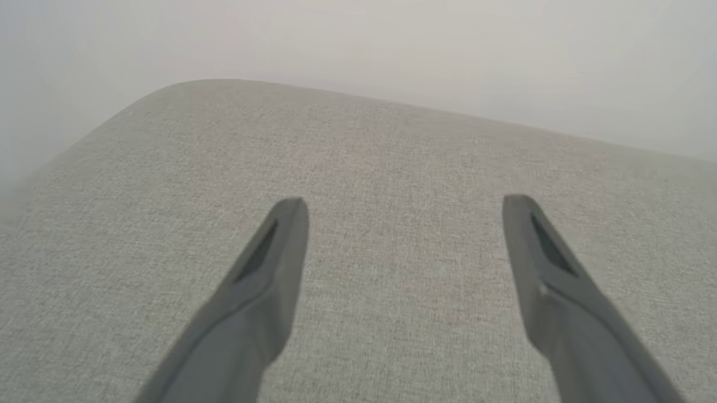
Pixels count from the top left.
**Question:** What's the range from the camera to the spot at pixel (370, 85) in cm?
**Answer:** approx. 66.1 cm

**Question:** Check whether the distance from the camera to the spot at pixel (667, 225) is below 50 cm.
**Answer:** yep

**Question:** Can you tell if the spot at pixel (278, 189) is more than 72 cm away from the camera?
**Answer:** nope

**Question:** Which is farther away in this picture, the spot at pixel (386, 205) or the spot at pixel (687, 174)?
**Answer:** the spot at pixel (687, 174)

